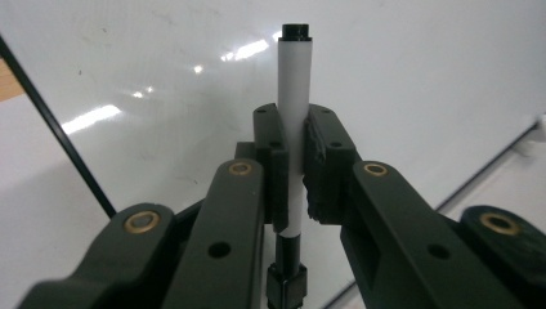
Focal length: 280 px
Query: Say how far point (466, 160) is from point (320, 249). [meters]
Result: 0.12 m.
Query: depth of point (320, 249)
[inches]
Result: 6 in.
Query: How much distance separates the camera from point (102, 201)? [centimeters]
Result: 10 cm.
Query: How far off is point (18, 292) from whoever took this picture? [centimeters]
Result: 17 cm.
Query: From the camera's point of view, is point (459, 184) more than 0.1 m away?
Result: Yes.
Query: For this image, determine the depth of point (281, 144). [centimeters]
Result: 9 cm.
